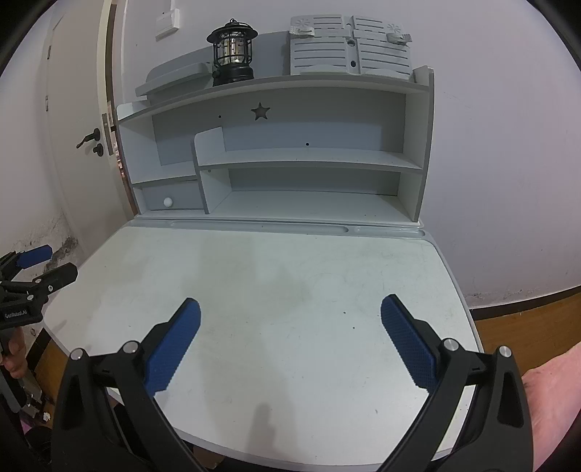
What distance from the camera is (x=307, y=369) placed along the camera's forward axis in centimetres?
20.8

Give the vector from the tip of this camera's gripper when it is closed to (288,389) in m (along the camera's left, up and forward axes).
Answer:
(0.004, -0.116, 0.061)

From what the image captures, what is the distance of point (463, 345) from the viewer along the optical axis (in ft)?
0.63

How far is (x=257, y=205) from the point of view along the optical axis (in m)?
0.54

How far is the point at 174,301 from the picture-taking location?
0.29m

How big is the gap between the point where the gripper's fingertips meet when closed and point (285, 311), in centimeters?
15.8

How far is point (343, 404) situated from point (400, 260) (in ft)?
0.82

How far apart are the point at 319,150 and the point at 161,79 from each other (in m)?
0.46

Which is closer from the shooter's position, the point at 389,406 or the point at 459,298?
the point at 389,406

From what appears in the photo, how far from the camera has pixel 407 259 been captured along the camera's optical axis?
342mm

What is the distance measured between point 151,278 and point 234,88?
390mm

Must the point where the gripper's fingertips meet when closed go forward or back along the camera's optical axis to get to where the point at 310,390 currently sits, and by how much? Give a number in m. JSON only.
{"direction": "forward", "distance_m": 0.057}

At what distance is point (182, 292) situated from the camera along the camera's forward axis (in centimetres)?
30.9

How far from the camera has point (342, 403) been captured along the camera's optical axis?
17.1 cm

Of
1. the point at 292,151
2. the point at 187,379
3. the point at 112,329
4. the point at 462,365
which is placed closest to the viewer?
the point at 462,365

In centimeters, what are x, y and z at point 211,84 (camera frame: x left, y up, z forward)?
(21.0, 40.7, 45.9)

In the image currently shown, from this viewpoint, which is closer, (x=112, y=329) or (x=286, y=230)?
(x=112, y=329)

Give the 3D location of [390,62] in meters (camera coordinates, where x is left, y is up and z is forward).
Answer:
(-0.205, 0.365, 0.319)

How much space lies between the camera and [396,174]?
1.727 feet

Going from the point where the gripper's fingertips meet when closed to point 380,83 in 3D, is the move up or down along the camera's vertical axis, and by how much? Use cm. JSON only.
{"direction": "up", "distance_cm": 31.3}

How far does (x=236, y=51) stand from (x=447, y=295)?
0.59m

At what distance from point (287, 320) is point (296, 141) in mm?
432

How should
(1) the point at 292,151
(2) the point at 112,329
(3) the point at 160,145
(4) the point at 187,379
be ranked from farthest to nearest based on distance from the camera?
(3) the point at 160,145 > (1) the point at 292,151 > (2) the point at 112,329 > (4) the point at 187,379

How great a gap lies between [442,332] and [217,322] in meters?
0.29

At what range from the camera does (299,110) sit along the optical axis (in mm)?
480

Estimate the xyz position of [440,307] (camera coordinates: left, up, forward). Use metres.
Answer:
(-0.207, -0.096, 0.250)

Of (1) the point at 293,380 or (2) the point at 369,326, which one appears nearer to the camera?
(1) the point at 293,380
